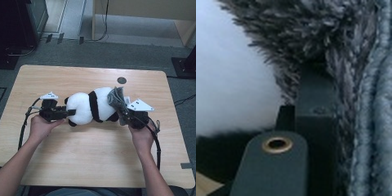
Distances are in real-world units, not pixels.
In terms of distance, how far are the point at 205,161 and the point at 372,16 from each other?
98 millimetres

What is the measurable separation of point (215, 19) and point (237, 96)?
0.031 meters

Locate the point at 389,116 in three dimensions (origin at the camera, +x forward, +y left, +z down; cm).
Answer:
(7.9, -2.1, 0.4)

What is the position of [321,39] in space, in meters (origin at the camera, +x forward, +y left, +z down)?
(0.095, -0.007, -0.015)

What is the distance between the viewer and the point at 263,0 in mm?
92

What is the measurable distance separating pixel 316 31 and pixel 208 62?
0.061m

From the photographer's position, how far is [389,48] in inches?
3.43

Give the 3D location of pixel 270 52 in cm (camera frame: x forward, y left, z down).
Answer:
(10.4, 0.6, -1.3)

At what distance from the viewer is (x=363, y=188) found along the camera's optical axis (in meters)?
0.074

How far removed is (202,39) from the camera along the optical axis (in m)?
0.140

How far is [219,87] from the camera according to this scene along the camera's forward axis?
0.457 feet

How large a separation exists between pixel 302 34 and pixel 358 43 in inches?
0.58

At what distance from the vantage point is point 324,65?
96mm

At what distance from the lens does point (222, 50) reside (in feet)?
0.442

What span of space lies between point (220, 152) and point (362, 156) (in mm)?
86

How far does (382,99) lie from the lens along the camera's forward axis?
0.266 feet

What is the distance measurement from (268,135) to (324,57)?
0.031 m

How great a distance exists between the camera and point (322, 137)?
7.7cm
